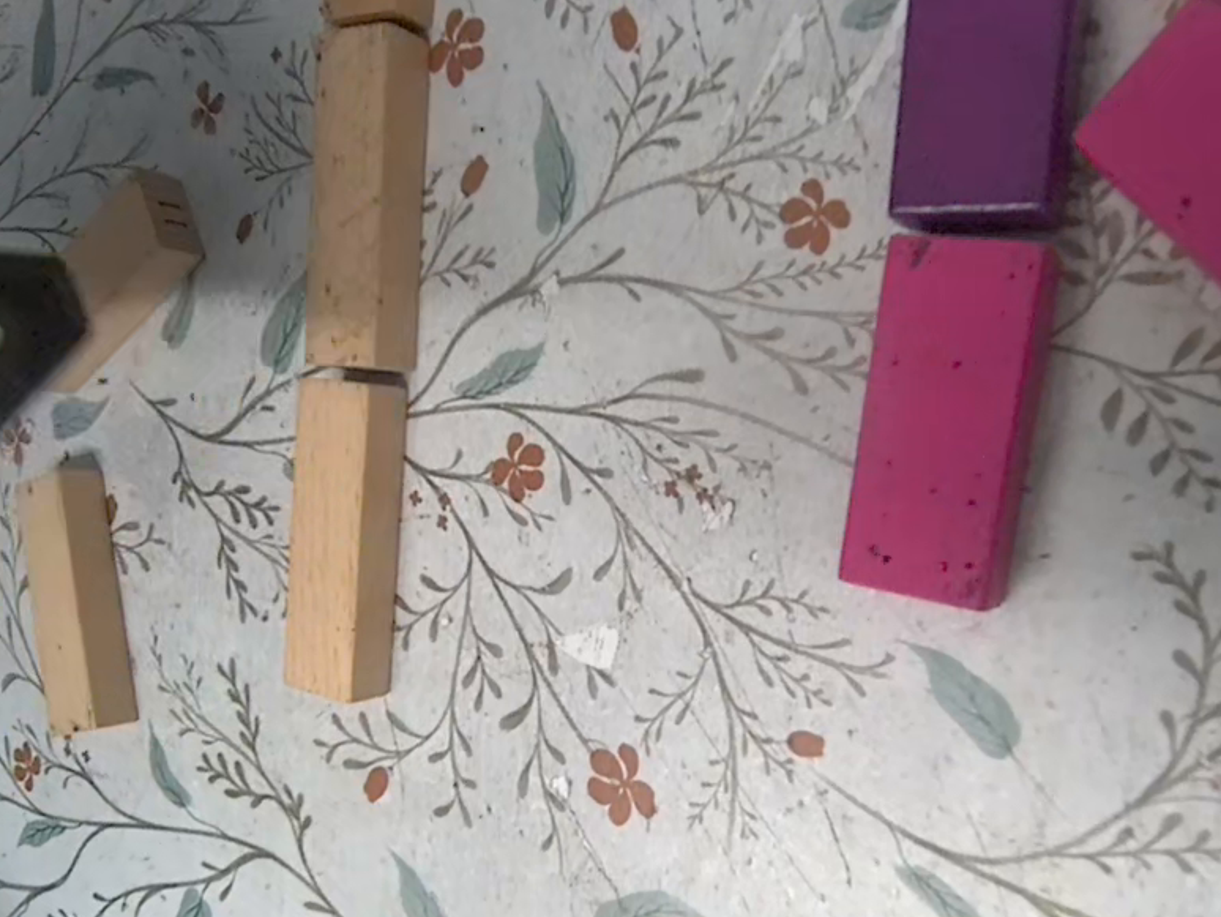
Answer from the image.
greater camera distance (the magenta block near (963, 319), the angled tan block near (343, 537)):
The angled tan block
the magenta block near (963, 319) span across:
2.9 cm
